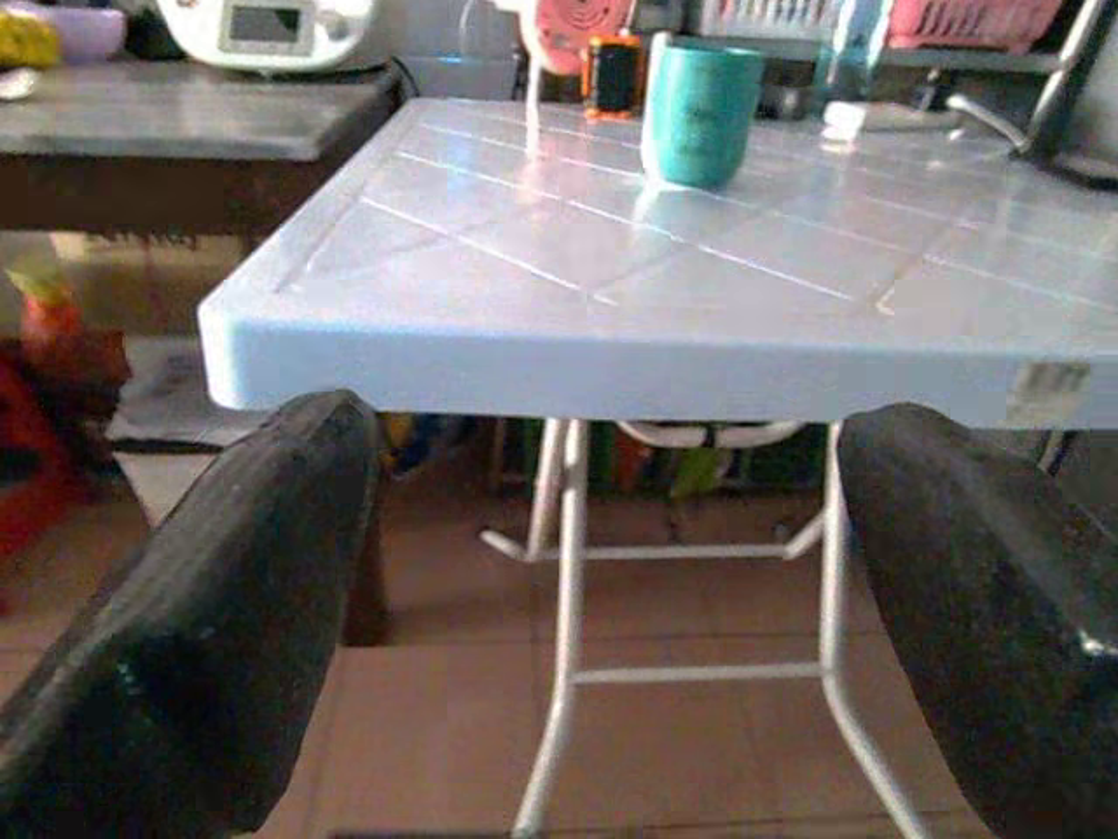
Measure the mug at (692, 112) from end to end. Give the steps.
Real size: about 7.4 cm
Opposite edges: (646, 104), (749, 122)
Apparent size = sqrt((749 - 646)^2 + (122 - 104)^2) = 105 px
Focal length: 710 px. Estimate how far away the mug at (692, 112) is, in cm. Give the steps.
Depth = focal length * real size / apparent size = 710 * 7.4 / 105 = 50.0 cm
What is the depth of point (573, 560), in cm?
81.9
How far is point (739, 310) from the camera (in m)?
0.330
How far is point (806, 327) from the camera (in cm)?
31.8
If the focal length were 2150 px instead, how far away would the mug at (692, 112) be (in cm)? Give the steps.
Depth = focal length * real size / apparent size = 2150 * 7.4 / 105 = 151.5 cm
